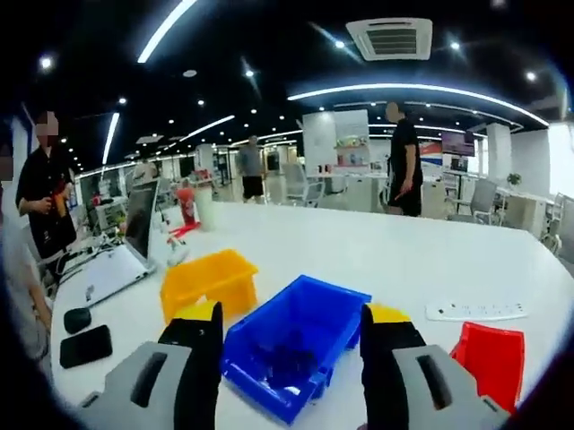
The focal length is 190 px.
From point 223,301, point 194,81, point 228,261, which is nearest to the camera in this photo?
point 223,301

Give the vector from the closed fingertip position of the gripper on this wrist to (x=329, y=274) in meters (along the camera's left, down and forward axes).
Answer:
(-0.075, 0.073, 0.270)

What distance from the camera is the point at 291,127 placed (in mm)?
4621

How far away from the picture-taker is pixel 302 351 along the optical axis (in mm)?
210

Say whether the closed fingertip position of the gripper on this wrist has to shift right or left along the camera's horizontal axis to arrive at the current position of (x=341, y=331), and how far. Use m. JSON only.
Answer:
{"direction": "right", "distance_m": 0.059}

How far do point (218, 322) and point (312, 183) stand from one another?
109.09 inches

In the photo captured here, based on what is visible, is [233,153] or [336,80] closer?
[336,80]

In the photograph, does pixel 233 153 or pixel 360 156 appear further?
pixel 233 153

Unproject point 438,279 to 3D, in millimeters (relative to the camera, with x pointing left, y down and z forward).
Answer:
(-325, 138, 305)

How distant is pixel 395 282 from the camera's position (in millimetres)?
332

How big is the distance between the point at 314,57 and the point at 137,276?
320.3 cm

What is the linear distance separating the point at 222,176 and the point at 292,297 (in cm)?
485.1

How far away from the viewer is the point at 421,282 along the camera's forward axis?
1.022ft

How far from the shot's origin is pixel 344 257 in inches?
18.16

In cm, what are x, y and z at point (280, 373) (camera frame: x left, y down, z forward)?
(1.3, 19.7, 17.6)

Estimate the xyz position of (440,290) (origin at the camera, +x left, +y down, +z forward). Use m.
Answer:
(-0.303, 0.150, 0.269)

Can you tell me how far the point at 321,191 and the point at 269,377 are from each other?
2.80 m

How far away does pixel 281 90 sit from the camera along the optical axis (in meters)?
3.18

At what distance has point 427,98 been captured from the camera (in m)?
2.86

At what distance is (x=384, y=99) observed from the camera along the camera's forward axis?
3516 millimetres

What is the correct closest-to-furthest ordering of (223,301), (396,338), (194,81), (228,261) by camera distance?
(396,338) < (223,301) < (228,261) < (194,81)

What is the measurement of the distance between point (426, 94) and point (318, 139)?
308.6 cm

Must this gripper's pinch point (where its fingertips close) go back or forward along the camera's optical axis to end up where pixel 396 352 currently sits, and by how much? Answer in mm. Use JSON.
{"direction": "back", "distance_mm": 78}

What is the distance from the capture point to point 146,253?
1.281ft

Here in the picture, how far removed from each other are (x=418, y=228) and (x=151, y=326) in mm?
821

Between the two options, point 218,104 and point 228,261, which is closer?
point 228,261

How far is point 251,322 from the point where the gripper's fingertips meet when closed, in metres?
0.11
